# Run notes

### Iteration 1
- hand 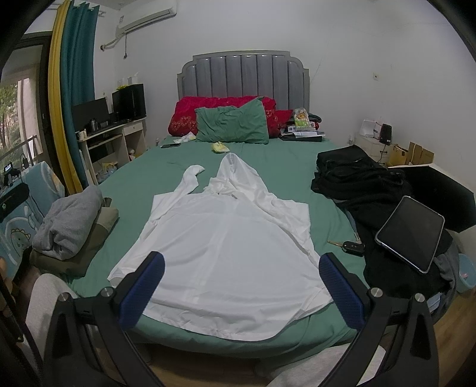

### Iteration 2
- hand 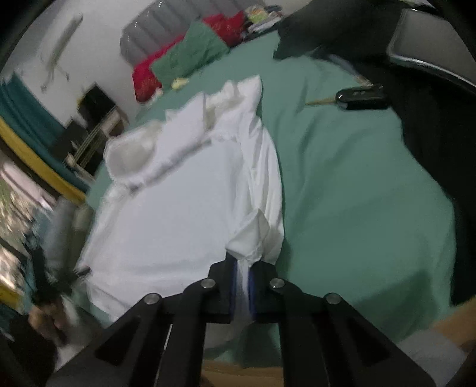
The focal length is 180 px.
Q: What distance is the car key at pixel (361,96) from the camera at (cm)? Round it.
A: 16
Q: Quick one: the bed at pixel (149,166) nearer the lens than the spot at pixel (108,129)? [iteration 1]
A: Yes.
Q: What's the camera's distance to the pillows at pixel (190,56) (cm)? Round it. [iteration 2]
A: 89
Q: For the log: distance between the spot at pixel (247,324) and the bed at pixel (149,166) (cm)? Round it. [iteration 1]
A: 99
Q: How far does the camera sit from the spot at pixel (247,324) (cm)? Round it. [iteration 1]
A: 27
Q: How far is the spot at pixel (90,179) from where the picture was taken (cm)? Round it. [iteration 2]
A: 135
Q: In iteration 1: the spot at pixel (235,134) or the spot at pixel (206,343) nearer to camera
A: spot at pixel (206,343)
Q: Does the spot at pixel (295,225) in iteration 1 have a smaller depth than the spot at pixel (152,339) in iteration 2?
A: No.
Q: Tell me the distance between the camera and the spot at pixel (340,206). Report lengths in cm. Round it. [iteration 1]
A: 56
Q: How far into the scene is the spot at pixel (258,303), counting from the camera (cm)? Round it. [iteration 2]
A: 7
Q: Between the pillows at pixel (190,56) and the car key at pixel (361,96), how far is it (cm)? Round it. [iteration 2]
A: 119
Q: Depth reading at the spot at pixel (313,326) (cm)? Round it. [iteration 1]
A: 26
